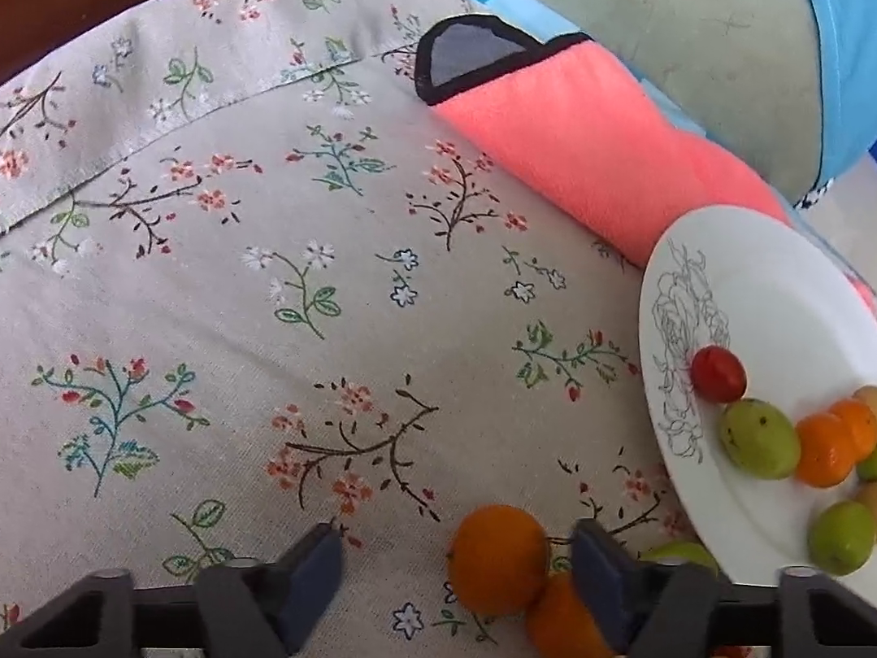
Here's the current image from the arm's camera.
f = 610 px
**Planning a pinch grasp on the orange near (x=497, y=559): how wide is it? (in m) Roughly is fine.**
0.03 metres.

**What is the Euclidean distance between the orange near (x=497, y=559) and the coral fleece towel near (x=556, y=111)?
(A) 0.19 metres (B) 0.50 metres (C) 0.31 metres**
A

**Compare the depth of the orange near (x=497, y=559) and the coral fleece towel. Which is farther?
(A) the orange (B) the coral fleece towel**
B

